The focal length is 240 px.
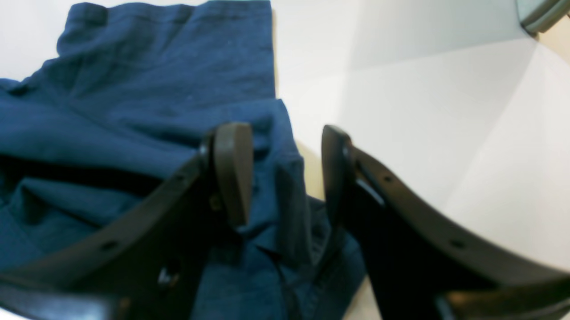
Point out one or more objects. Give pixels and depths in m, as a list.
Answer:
- desk (445, 133): 0.200 m
- t-shirt (133, 111): 0.169 m

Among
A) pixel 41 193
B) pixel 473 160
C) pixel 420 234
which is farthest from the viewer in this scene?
pixel 473 160

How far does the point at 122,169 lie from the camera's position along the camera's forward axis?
0.149 m

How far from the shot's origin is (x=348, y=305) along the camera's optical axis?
147 mm

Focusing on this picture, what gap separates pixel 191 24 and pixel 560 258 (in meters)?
0.349

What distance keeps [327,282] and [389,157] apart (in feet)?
0.344

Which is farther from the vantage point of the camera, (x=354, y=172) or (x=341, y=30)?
(x=341, y=30)

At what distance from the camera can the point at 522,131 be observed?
0.205 meters

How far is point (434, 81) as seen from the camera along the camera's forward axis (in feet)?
0.689

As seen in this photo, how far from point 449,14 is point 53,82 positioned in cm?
33.4

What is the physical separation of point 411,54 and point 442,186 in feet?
0.385

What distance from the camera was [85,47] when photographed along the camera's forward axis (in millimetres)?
188

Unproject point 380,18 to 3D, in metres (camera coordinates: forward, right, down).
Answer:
(0.222, 0.086, -0.130)

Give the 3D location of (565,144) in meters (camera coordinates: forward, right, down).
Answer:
(0.206, 0.242, -0.014)

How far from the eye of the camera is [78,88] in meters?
0.170

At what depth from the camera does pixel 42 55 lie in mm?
191

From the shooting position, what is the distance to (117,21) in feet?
0.657

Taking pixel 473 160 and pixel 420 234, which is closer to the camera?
pixel 420 234
